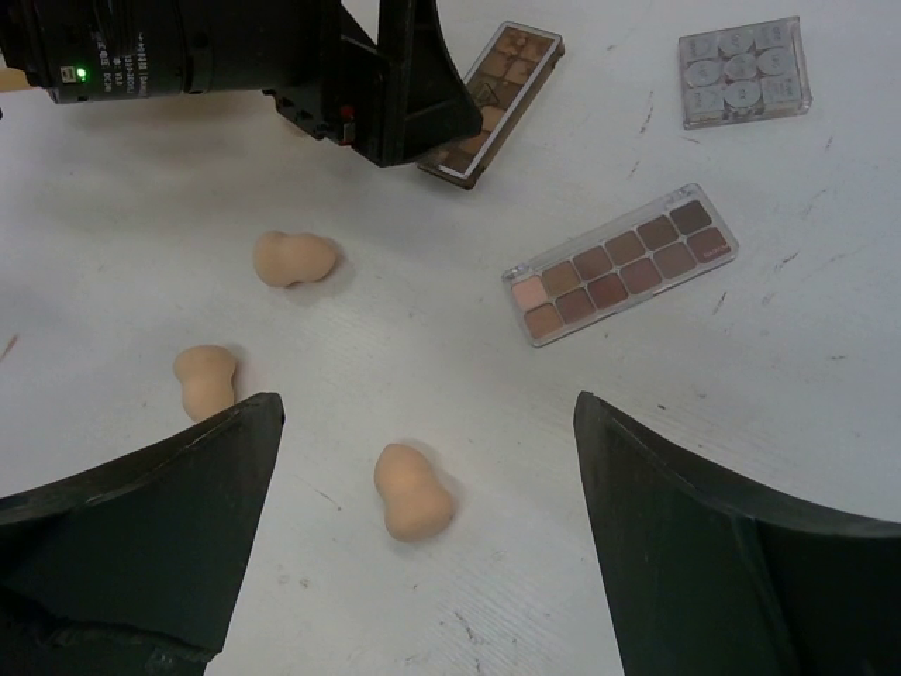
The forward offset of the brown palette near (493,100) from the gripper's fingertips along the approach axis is 30.2 cm.
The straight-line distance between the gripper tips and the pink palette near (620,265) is 22.3 cm.
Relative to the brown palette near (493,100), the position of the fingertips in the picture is lower.
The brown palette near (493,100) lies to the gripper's right.
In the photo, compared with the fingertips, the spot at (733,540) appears lower.
